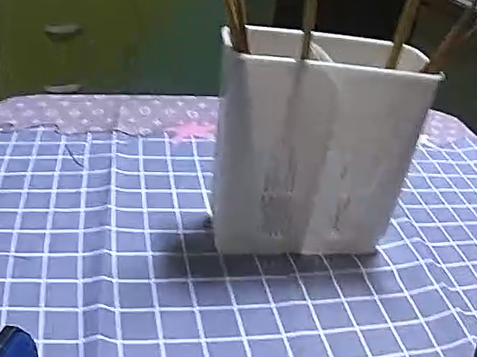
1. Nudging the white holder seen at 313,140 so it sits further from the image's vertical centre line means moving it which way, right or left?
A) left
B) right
B
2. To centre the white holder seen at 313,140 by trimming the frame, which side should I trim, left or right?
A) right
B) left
B
